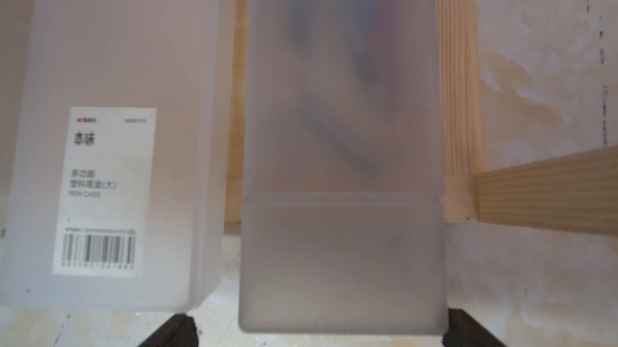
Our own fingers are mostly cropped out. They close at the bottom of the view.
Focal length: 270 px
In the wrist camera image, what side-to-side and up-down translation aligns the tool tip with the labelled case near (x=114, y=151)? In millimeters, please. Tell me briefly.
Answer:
You'd go 76mm to the left and 51mm up.
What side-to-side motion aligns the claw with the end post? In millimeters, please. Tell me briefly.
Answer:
70mm to the right, roughly.
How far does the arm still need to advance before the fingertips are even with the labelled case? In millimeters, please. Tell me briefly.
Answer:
The labelled case is 33mm ahead.
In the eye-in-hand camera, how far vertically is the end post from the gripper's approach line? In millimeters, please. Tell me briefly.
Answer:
Should be 74mm up.
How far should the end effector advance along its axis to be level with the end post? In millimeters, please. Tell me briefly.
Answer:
The end post: 81mm.
